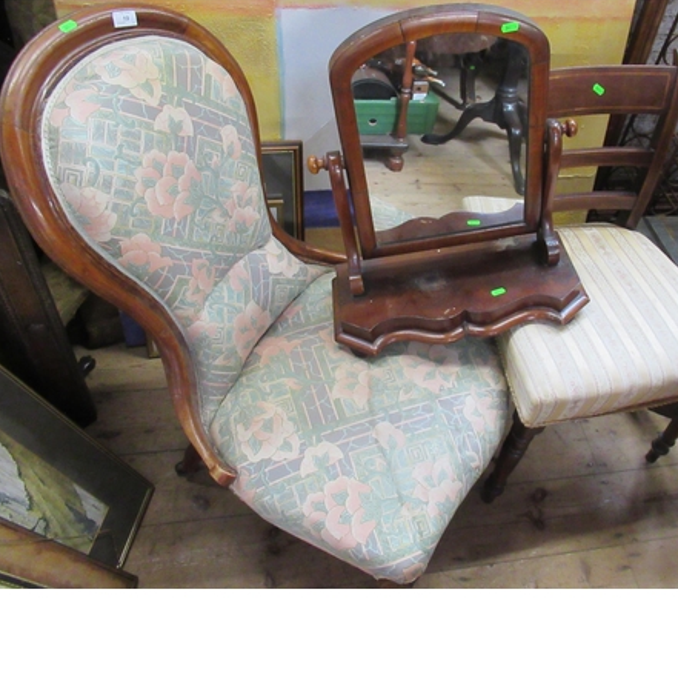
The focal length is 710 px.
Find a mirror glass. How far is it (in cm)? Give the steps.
Location: (445, 132)
Edge pixels: (437, 234), (454, 33)
Size in the image = √((454 - 437)² + (234 - 33)²) = 202 px
Real size ≈ 36.8 cm
Depth = focal length · real size / size in the image = 710 · 36.8 / 202 = 129.3 cm
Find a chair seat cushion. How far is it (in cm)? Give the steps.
Location: (360, 437)
Edge pixels: (222, 406), (486, 465)
Size in the image = √((486 - 222)² + (465 - 406)²) = 271 px
Real size ≈ 47.1 cm
Depth = focal length · real size / size in the image = 710 · 47.1 / 271 = 123.4 cm
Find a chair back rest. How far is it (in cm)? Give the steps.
Location: (618, 102)
Edge pixels: (591, 208), (638, 65)
Size in the image = √((638 - 591)² + (208 - 65)²) = 151 px
Real size ≈ 29.7 cm
Depth = focal length · real size / size in the image = 710 · 29.7 / 151 = 139.6 cm
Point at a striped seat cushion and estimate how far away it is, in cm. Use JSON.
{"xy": [621, 335], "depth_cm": 132.2}
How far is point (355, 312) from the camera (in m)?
1.309
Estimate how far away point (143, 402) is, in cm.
180.0
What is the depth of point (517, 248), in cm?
141.4
